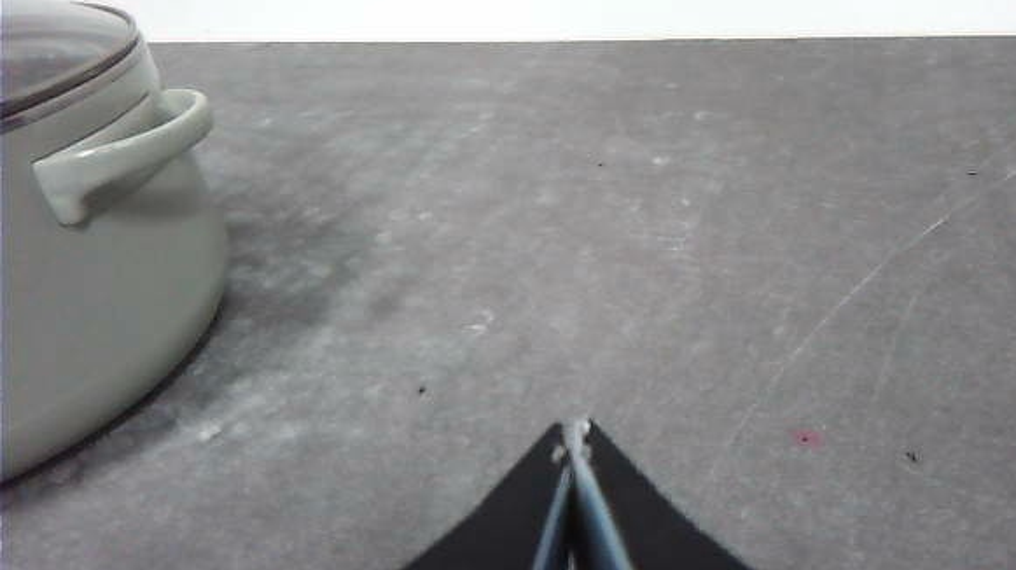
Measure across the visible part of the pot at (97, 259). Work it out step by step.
True span ~ 18.7 cm
Opposite edges: (113, 9), (113, 422)
Span in the image = 422 - 9 = 413 px
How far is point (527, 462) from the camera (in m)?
0.109
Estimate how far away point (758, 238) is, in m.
0.423
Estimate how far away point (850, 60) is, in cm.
65.9
